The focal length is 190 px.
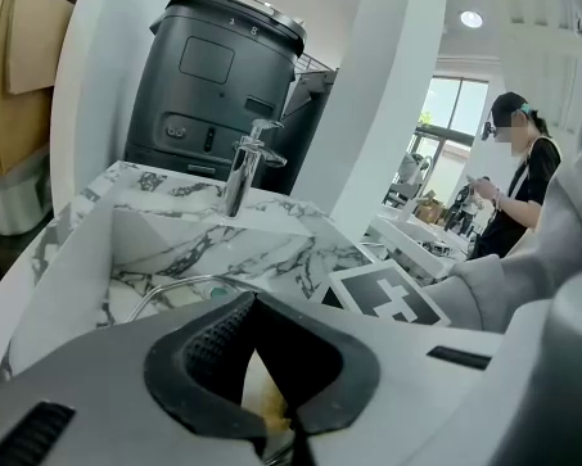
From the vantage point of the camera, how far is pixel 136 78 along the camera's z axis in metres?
0.566

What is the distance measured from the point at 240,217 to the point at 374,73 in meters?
0.570

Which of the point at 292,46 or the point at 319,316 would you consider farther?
the point at 292,46

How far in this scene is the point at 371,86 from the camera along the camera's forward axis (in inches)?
18.31

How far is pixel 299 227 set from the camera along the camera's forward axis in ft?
1.451

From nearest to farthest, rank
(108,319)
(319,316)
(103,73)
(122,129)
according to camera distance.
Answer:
(319,316) → (108,319) → (103,73) → (122,129)

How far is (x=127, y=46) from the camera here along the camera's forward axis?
365mm

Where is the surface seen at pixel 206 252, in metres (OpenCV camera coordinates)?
(-0.152, 0.039, 0.332)

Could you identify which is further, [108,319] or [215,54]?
[215,54]

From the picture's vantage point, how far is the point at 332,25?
304.6cm

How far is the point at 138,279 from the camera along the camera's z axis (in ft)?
0.931

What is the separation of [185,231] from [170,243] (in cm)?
3.6

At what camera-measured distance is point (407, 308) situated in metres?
0.116

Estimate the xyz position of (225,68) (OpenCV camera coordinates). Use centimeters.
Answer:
(-19.3, -52.9, 46.2)

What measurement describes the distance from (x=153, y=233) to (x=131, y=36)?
859mm

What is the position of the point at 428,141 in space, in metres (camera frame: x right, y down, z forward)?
(4.001, -2.373, 4.722)

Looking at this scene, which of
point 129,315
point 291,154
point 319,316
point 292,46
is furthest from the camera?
point 291,154

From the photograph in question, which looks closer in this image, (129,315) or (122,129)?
(129,315)

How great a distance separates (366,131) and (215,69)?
51.0 cm

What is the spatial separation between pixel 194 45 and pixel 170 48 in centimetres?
8.1

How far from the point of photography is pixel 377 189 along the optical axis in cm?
62.3

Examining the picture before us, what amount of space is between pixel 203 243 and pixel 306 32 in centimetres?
78.3

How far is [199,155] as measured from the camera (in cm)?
58.6
